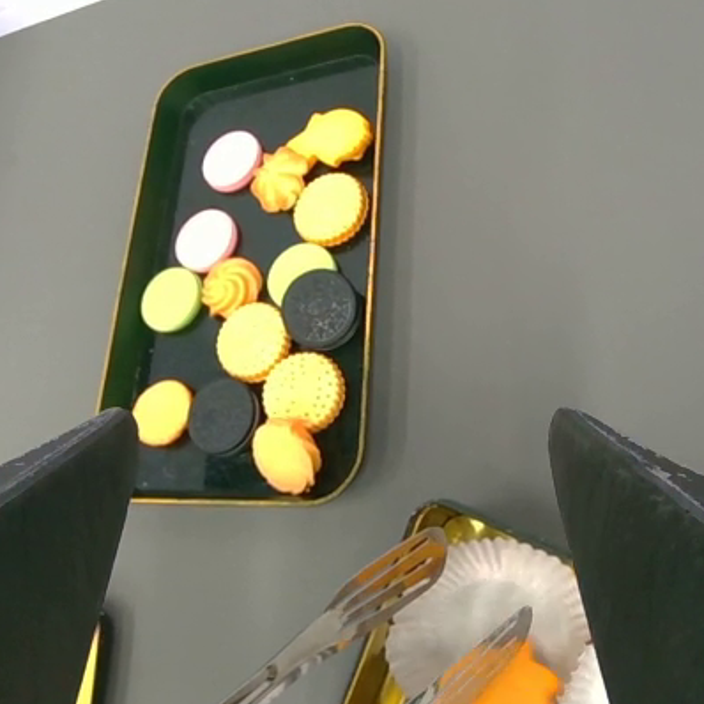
> How big is the sideways gap from the hand to the tray at 266,92, and which way, in centimetres? Tell me briefly.
Best guess: 6.2 centimetres to the left.
> how much do we shift the wrist sideways to center the fingers on the orange cookie at 285,455
I need it in centimetres. Tell me briefly.
It comes to 3.5 centimetres to the left.
> What is the forward (approach-axis) distance from the jaw tips to the tray at 266,92, in centimetres? Tell me briefly.
About 37.1 centimetres, forward only.
